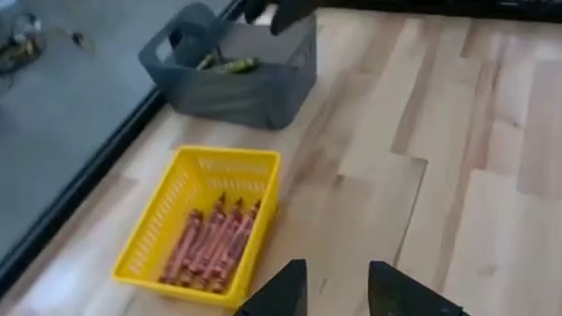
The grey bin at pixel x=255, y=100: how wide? 21.8 centimetres.
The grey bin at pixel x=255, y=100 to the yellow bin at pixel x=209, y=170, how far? 9.8 centimetres.
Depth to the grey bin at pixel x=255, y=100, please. 44.2 centimetres.
